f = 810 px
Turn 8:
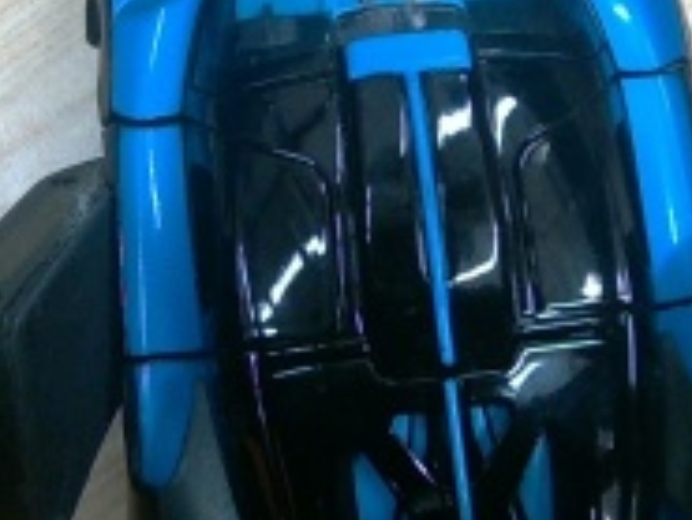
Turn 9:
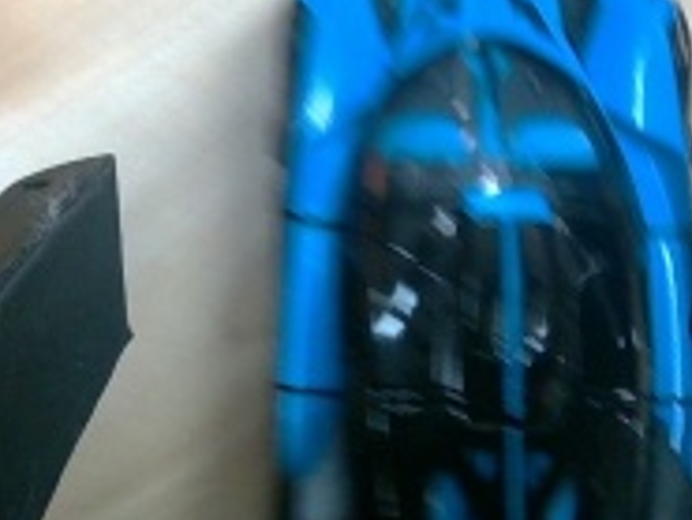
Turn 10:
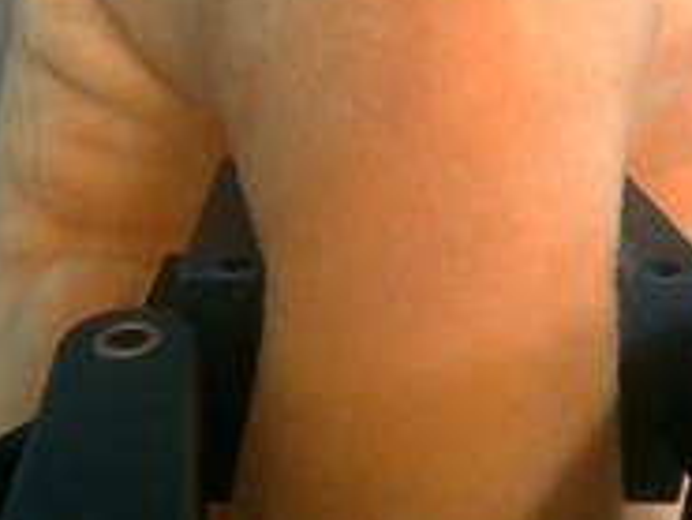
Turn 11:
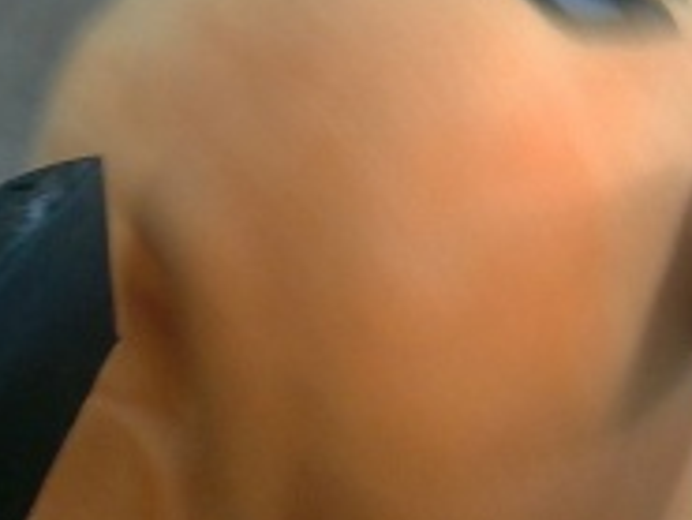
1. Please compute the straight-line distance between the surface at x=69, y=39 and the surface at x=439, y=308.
14.7 centimeters
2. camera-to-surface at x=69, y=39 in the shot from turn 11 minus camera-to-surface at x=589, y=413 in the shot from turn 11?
9.8 centimeters
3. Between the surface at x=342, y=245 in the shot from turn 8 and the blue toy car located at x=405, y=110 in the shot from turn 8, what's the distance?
1.4 centimeters
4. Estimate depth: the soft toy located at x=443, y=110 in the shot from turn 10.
7.3 centimeters
